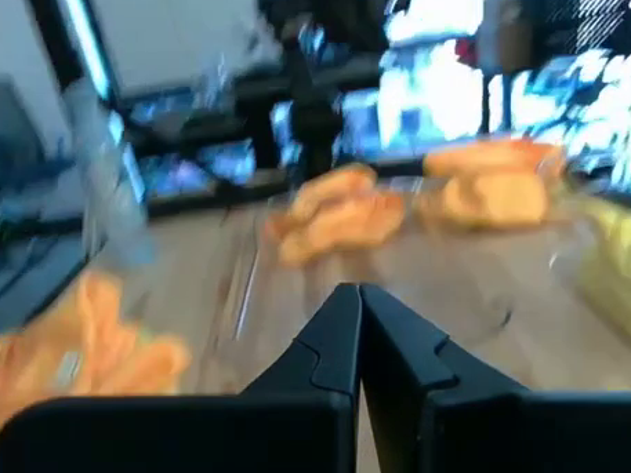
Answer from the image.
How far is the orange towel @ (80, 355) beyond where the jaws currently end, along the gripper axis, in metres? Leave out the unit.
0.184
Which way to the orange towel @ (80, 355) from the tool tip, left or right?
left
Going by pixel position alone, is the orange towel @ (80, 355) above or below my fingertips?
below
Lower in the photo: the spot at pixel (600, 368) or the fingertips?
the spot at pixel (600, 368)
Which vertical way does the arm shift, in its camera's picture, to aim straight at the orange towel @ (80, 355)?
down
